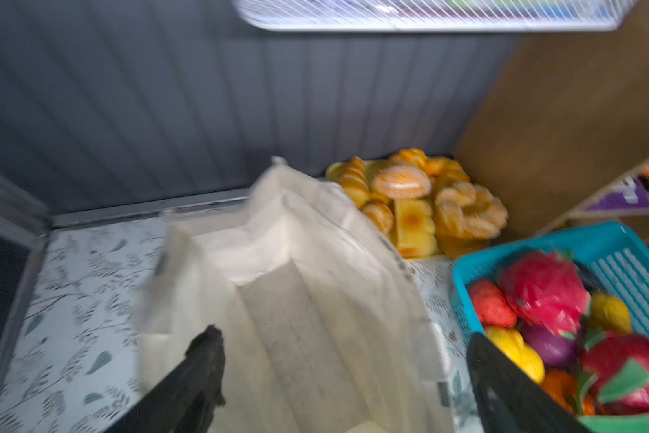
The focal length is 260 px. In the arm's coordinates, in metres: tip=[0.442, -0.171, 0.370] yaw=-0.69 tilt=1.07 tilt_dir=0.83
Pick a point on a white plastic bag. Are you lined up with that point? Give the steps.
White plastic bag: pixel (286, 271)
Spot straight below the gripper: (317, 382)
Offset right in the image ≈ -0.060 m
Offset up in the image ≈ 0.151 m
Image right, in the arm's axes = (cos(yaw), sin(yaw)) = (cos(-0.69), sin(-0.69)) = (0.771, -0.637)
Image up, in the arm's axes = (-sin(yaw), cos(yaw)) = (0.637, 0.771)
Move = offset right × image right + offset up × image up = -0.060 × (0.771, -0.637) + 0.151 × (0.637, 0.771) = (0.050, 0.155) m
Target = tip + move = (0.442, -0.171) + (0.050, 0.155) = (0.492, -0.016) m
Distance to move = √(0.050² + 0.155²) = 0.163 m
Lined up (within 0.02 m)? 0.163 ≥ 0.02, so no
